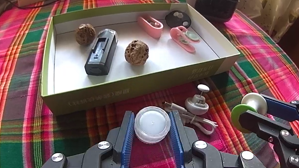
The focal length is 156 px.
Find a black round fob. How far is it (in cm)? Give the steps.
Pixel: (177, 19)
Edge pixels: (164, 19), (190, 19)
Size in pixels = 190 - 164 = 26 px
Real size: about 4.5 cm
Distance from the camera = focal length * real size / size in pixels = 156 * 4.5 / 26 = 27.0 cm
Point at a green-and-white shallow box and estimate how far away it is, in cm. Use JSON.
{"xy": [125, 89], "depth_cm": 14.4}
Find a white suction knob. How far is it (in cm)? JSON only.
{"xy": [198, 103], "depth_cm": 15.0}
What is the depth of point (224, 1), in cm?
27.4
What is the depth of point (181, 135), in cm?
8.8
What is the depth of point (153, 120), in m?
0.116
